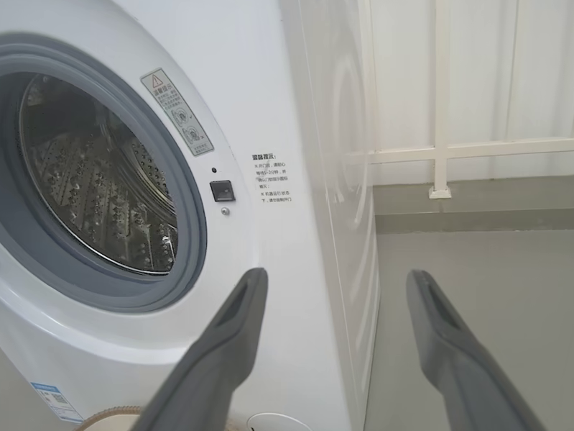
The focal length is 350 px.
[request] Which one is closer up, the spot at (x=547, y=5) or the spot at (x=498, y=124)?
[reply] spot at (x=547, y=5)
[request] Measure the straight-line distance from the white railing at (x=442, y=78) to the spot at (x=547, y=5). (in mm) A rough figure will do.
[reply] 318
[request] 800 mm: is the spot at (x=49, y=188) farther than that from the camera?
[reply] no
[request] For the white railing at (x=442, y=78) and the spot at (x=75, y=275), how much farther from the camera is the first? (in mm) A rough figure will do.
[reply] 505
